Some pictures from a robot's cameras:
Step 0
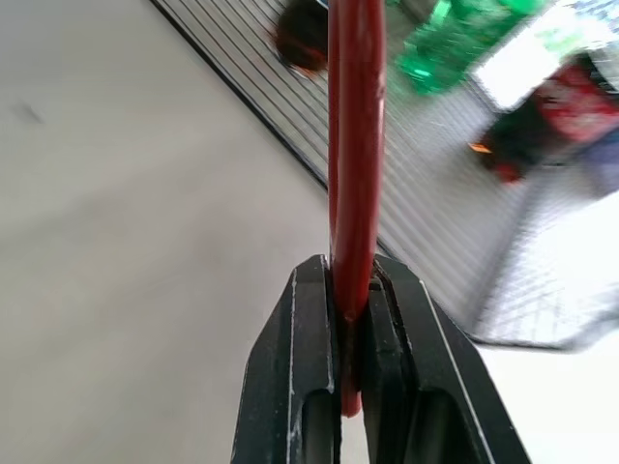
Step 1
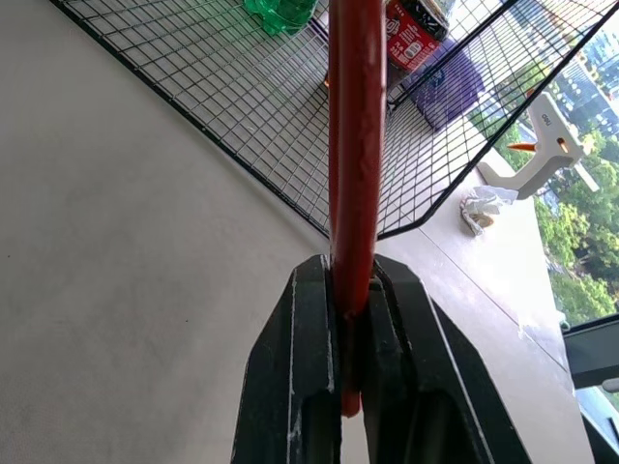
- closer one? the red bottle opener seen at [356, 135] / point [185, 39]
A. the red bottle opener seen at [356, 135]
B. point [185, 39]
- A
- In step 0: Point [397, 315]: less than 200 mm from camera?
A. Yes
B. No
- A
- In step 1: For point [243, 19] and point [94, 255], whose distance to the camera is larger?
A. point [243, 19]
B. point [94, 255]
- A
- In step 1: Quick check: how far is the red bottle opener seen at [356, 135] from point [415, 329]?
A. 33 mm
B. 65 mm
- A
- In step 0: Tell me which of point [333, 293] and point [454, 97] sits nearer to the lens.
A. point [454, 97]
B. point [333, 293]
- B
